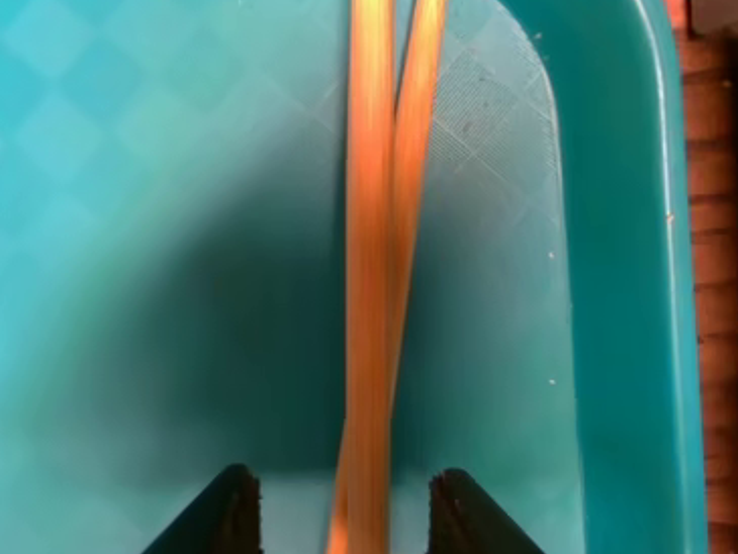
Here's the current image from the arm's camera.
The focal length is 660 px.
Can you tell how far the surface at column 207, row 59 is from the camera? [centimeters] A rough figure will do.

11 cm

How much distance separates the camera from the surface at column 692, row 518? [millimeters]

101 mm

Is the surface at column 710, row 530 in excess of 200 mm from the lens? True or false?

False

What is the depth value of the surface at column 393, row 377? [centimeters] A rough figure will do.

11 cm

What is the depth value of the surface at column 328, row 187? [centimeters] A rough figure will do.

11 cm

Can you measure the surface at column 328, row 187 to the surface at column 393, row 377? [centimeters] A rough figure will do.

3 cm

